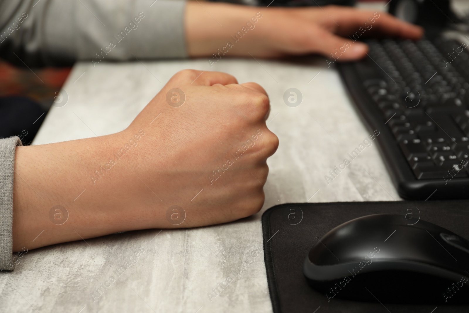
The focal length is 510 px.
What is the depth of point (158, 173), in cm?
25.1
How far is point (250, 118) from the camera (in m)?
0.259
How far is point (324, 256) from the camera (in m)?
0.215
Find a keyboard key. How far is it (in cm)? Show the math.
Position in the image: (430, 172)
Edges: (414, 172), (448, 173)
Span in pixels = √((448 - 414)² + (173 - 172)²) = 34 px
True span ≈ 1.8 cm
Distance = focal length · true span / span in pixels = 510 · 1.8 / 34 = 27.0 cm
